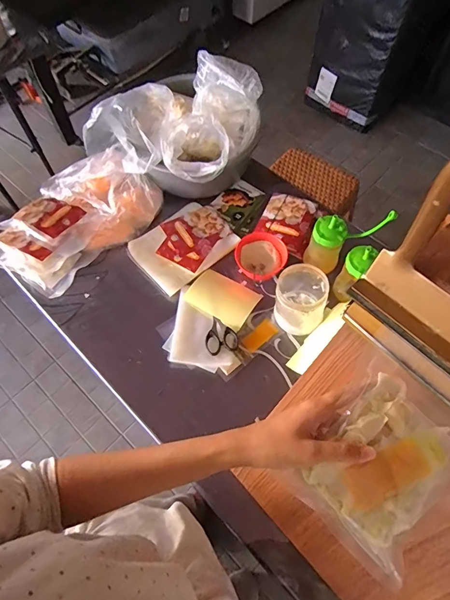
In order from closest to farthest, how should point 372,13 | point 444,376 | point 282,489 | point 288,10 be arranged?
point 444,376, point 282,489, point 372,13, point 288,10

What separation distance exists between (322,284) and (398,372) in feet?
1.082

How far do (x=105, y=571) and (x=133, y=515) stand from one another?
10.08 inches

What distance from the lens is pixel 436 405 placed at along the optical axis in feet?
1.176

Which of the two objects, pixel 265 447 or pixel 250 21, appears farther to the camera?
pixel 250 21

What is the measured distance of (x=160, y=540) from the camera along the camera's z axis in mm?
427

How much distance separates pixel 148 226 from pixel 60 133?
1.493 meters

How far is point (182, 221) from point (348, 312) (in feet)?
1.701

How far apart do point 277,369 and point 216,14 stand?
2.327m

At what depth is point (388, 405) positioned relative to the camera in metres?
0.355

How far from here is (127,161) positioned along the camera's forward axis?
739 mm

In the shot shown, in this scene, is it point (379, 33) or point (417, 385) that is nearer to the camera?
point (417, 385)

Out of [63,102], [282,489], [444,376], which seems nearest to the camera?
[444,376]

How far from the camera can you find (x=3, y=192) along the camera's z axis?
1.681 meters

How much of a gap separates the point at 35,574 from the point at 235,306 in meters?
0.564

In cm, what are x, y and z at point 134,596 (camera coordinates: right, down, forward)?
(-6.0, 19.9, 25.6)

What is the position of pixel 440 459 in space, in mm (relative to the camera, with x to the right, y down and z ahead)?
(187, 139, 333)

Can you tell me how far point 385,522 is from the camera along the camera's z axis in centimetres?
32.3

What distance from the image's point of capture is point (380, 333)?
1.257 feet

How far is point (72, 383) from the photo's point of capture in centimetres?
142.0

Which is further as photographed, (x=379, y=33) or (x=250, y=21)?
(x=250, y=21)

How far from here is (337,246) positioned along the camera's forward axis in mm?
689

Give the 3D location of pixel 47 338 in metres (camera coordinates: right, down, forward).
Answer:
(-0.696, 0.152, 1.493)
